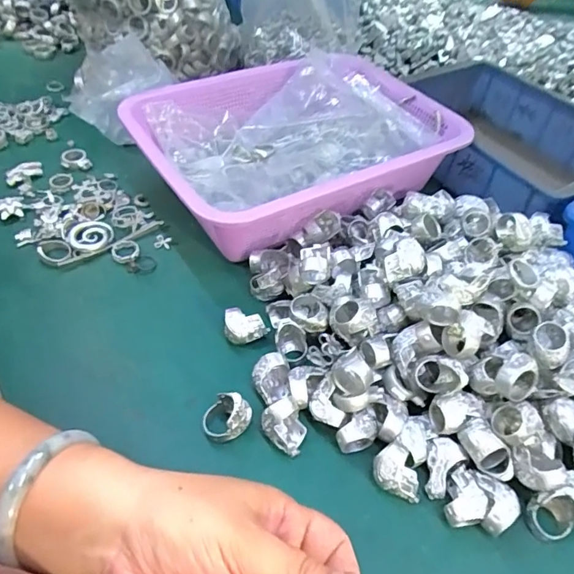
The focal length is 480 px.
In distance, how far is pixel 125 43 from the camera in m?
0.541

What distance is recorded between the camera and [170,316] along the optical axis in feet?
1.290

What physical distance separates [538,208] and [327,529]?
1.163ft

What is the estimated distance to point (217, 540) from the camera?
0.194m

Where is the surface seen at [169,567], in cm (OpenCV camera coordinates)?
(-4.8, 11.5, 19.5)

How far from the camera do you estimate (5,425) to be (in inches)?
9.62

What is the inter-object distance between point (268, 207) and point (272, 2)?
1.347 ft

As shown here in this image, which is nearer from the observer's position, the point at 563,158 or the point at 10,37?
the point at 563,158

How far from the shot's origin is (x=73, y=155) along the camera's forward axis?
1.681 ft

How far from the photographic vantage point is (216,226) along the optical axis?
1.182ft

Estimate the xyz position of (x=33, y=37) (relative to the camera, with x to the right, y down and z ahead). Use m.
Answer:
(-0.374, -0.370, 0.702)

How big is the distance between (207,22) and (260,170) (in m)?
0.239

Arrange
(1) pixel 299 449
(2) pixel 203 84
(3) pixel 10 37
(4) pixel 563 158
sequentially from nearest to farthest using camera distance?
(1) pixel 299 449
(2) pixel 203 84
(4) pixel 563 158
(3) pixel 10 37

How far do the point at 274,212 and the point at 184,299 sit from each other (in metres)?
0.110

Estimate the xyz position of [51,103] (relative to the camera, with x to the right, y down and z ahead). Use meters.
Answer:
(-0.293, -0.229, 0.591)

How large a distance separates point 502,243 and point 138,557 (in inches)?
12.78

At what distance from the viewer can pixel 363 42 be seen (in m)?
0.783

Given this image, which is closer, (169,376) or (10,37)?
(169,376)

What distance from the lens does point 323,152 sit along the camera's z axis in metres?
0.484

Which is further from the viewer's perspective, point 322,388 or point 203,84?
point 203,84

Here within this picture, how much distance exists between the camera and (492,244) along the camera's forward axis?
1.222ft

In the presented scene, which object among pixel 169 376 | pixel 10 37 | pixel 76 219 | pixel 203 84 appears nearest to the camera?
pixel 169 376

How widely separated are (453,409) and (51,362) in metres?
0.290
